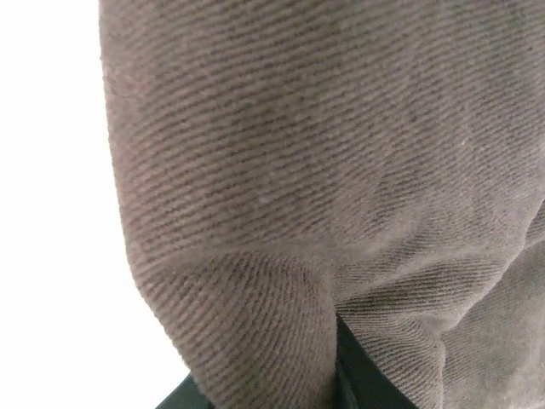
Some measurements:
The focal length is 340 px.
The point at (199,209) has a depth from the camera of 0.056 meters.
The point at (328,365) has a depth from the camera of 0.066 meters.
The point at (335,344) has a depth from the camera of 0.068 meters.
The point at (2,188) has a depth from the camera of 0.090 meters.
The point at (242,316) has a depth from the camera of 0.058 meters.
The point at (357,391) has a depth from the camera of 0.055 meters.
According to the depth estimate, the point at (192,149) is 0.054 meters from the camera.
